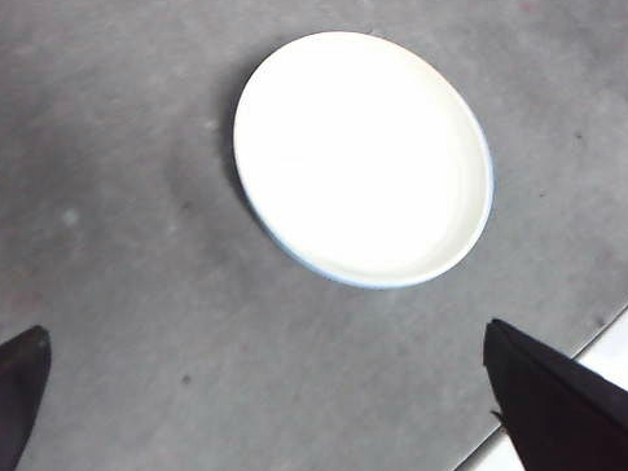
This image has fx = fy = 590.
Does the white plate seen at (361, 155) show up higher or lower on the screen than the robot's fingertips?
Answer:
higher
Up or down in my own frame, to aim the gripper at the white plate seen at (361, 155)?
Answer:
down
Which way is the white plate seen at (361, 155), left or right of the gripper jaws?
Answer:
right
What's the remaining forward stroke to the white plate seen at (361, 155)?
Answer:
33.7cm
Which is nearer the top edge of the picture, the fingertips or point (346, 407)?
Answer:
the fingertips
